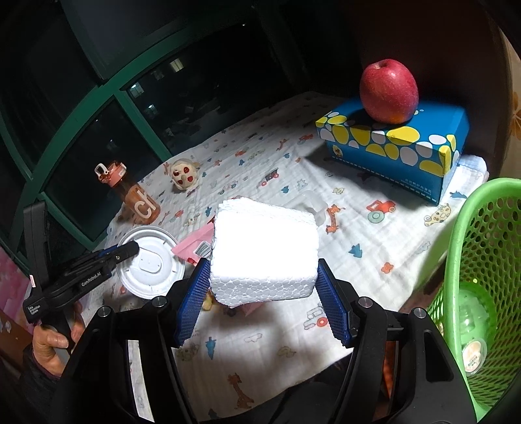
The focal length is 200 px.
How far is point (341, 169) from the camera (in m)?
0.325
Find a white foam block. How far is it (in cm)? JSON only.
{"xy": [263, 251], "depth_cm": 10.3}
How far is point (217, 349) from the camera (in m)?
0.201
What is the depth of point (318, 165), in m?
0.362
